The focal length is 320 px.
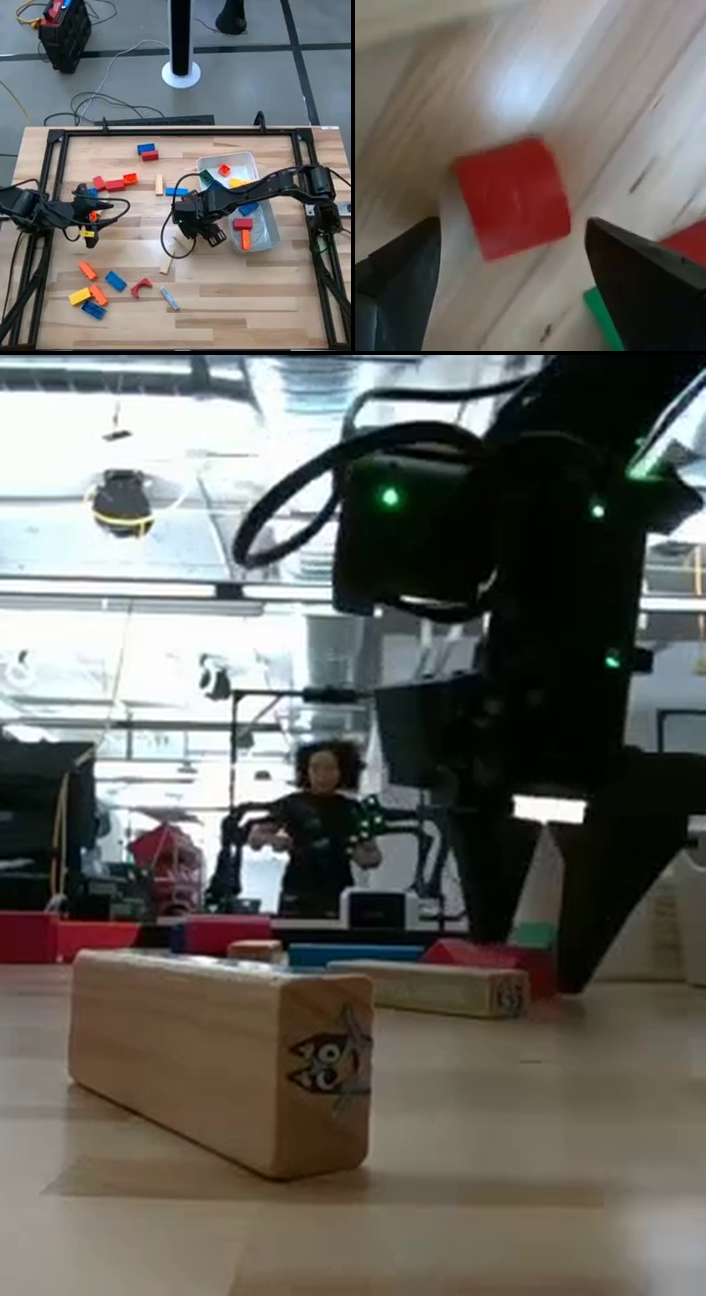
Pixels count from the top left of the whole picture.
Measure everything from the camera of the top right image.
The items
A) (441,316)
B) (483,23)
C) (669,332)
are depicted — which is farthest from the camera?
(441,316)

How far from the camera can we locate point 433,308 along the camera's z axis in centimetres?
12.1

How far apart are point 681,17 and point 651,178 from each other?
0.190 feet

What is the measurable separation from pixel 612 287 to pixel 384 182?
78 mm

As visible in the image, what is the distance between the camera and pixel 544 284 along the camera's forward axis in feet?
0.436

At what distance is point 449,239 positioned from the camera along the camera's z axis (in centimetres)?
11.4

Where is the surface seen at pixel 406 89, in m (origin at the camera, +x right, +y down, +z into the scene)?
(-0.039, -0.027, 0.094)

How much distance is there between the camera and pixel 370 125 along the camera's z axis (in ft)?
0.309

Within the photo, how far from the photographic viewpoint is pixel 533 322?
13.7 centimetres

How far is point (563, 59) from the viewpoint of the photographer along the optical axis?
107 millimetres

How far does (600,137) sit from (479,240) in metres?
0.058

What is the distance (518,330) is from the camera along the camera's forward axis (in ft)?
0.447

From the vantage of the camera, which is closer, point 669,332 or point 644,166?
point 669,332

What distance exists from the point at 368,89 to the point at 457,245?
62 millimetres

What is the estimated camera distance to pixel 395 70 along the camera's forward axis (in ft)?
0.301

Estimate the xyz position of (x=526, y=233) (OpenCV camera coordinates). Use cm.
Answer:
(-0.2, 1.9, 10.2)

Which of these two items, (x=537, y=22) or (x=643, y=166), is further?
(x=643, y=166)
